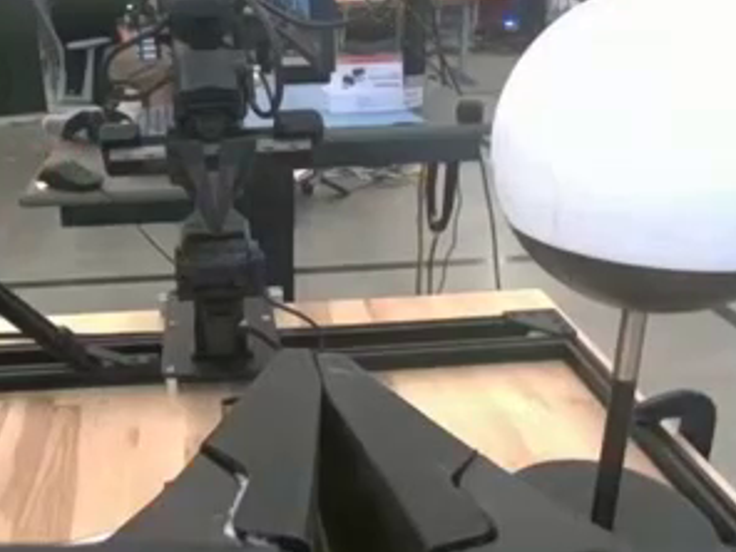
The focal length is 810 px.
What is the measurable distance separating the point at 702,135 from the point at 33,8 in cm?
423.9

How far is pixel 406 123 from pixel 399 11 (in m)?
0.199

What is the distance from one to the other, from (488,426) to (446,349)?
125 mm

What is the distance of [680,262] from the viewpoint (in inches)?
17.95

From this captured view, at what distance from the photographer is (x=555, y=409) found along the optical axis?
809mm

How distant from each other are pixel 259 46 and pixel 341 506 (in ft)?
2.063

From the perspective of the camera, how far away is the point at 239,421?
0.081 meters

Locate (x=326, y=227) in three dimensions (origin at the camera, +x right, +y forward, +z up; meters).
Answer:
(-0.182, 3.387, 0.204)

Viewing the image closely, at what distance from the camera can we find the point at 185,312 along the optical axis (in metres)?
0.918

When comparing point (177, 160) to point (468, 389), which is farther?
point (468, 389)

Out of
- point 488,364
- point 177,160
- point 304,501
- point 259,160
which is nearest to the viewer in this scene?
point 304,501

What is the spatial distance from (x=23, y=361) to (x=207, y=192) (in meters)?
0.338

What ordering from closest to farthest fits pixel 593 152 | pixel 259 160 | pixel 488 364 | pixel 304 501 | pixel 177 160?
pixel 304 501 < pixel 593 152 < pixel 177 160 < pixel 259 160 < pixel 488 364

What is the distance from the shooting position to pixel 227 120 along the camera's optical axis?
0.637 m

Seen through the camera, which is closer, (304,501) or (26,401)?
(304,501)

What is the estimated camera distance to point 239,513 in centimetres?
6.3

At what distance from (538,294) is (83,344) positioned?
1.801 feet

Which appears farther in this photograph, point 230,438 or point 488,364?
point 488,364

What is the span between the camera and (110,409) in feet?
2.545

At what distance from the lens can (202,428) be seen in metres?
0.753

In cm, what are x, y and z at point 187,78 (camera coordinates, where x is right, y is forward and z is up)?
(-14.0, 60.9, 15.4)

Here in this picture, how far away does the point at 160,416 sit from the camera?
767mm

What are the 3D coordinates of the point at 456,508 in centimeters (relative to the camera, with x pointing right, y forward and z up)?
(0.7, 6.7, -1.8)
